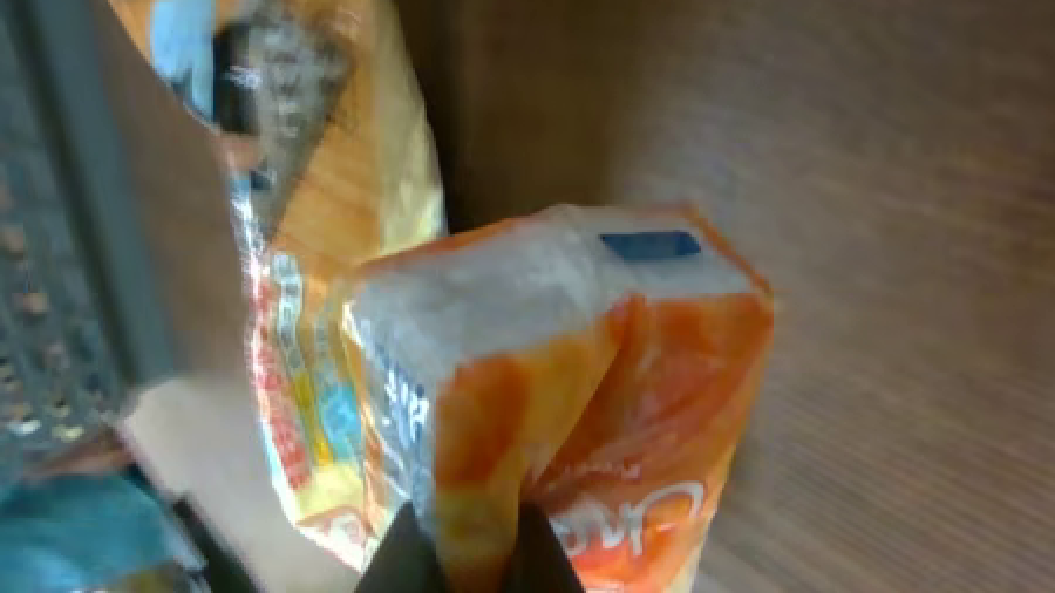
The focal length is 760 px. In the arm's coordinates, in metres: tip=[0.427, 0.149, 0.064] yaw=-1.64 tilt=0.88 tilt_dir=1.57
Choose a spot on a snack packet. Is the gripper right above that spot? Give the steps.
Snack packet: pixel (491, 373)
Where the gripper would land: (780, 338)
Offset right in the picture ~ 0.006 m (measured parallel to the ground, though from here the point appears left of the landing spot)
Offset up in the picture ~ 0.029 m (measured parallel to the ground, though from here the point appears below the landing spot)
Picture right, in the arm's axes = (cos(yaw), sin(yaw)) = (cos(-1.64), sin(-1.64)) = (-0.069, -0.998)
Picture up, in the arm's axes = (-sin(yaw), cos(yaw)) = (0.998, -0.069)
Move = offset right * picture right + offset up * picture up = 0.006 * (-0.069, -0.998) + 0.029 * (0.998, -0.069) = (0.029, -0.008) m
Goal = tip + move = (0.427, 0.149) + (0.029, -0.008) = (0.456, 0.141) m
Distance to move = sqrt(0.029**2 + (-0.008)**2) = 0.030 m
Lined up (within 0.02 m)? 0.030 >= 0.02, so no
